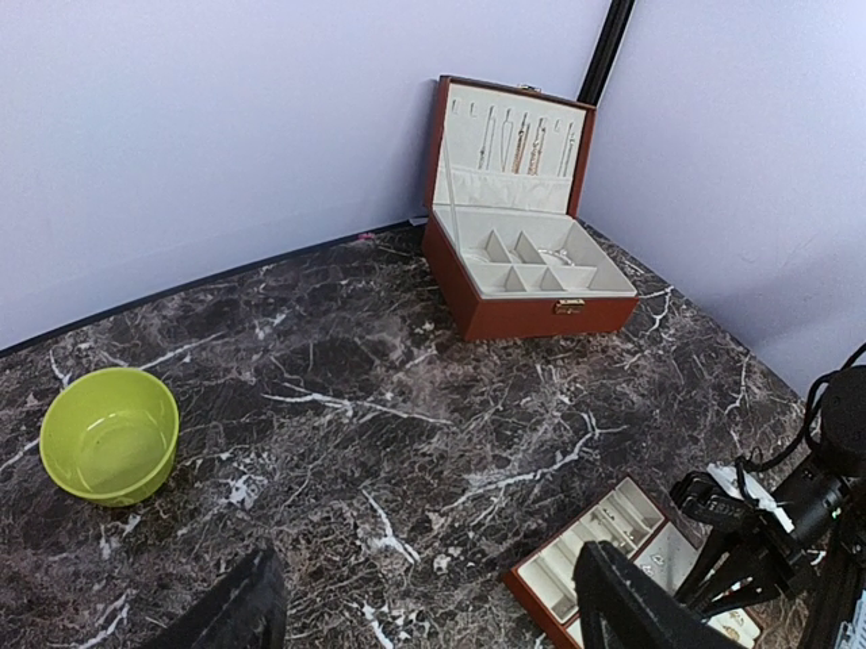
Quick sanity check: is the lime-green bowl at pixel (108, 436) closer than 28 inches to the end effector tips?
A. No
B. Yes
B
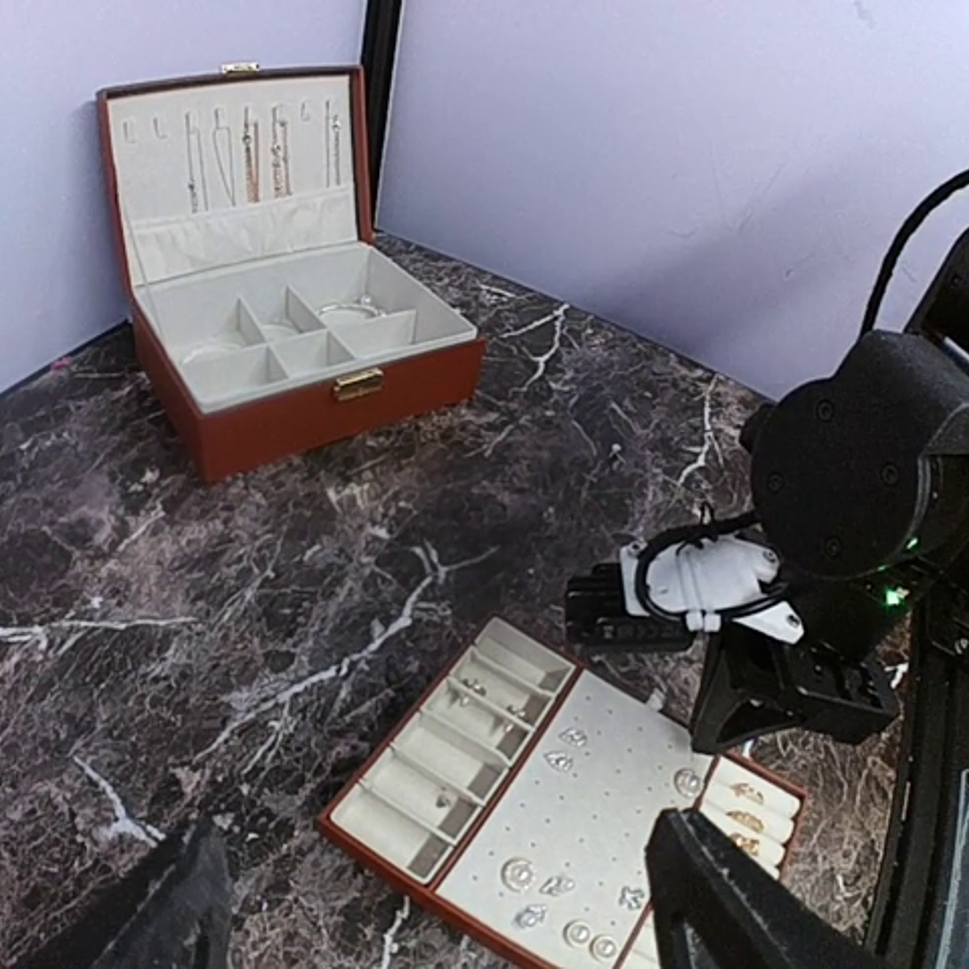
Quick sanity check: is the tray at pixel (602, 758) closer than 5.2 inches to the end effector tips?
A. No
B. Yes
A
